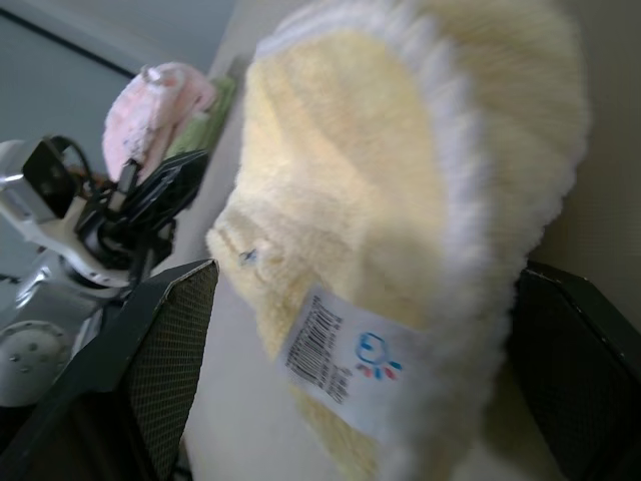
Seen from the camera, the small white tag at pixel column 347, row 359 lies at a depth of 86 mm.
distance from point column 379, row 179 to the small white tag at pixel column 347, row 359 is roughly 41 mm
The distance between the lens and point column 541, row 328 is 73 mm.
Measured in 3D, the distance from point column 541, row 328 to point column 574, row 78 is 47 mm.
